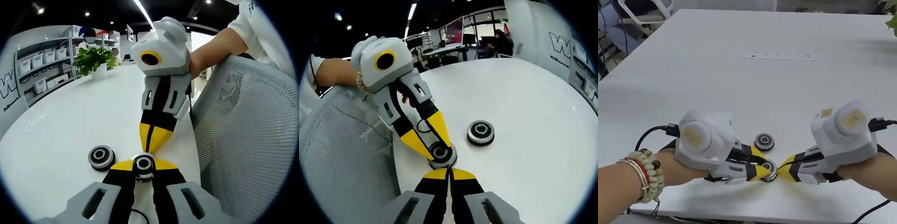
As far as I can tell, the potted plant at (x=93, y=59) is fifty-eight centimetres from the camera.
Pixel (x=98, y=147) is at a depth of fourteen centimetres.
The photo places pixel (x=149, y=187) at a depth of ten centimetres.
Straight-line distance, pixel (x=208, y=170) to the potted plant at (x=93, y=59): eighty-four centimetres.
